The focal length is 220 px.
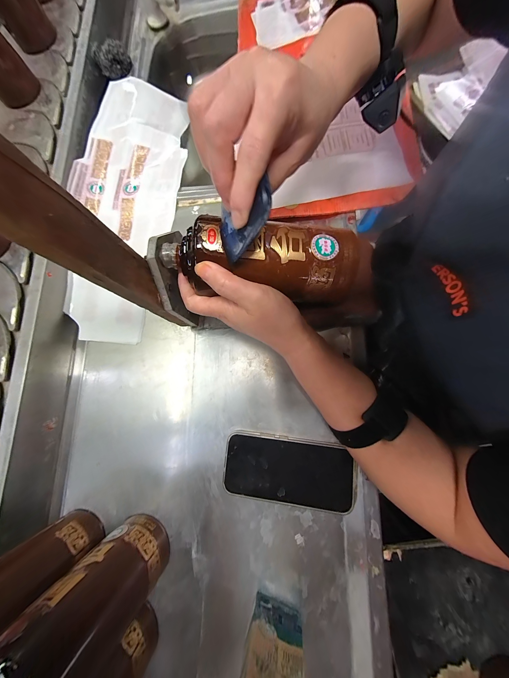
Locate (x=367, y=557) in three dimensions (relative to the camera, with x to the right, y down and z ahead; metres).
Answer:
(0.129, 0.249, 0.254)

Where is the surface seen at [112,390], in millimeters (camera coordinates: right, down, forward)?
(-215, 78, 338)

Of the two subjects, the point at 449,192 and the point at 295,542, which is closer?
the point at 449,192

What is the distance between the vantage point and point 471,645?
1.047 ft

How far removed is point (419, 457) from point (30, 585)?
402 millimetres

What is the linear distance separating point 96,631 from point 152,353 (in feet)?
0.898

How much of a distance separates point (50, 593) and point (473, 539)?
14.32 inches

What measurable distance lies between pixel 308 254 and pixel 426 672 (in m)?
0.605

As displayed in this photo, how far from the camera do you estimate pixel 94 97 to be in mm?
416

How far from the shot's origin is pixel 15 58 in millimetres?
390

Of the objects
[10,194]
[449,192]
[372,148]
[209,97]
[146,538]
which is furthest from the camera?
[372,148]

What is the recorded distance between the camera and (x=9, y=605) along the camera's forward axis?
0.205m

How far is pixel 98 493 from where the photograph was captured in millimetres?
314

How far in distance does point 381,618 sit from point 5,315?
619 millimetres

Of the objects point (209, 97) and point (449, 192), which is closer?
point (209, 97)

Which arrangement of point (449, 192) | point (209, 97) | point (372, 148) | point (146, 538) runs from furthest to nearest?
point (372, 148) > point (146, 538) > point (449, 192) > point (209, 97)

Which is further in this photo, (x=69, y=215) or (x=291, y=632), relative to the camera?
(x=291, y=632)

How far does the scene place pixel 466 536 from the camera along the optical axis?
192mm

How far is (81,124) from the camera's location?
0.401 metres

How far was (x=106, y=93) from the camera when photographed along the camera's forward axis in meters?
0.419

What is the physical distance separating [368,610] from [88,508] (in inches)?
14.46

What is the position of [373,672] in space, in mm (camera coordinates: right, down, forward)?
(126, 353, 236)

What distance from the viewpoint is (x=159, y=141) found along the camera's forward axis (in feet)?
1.347
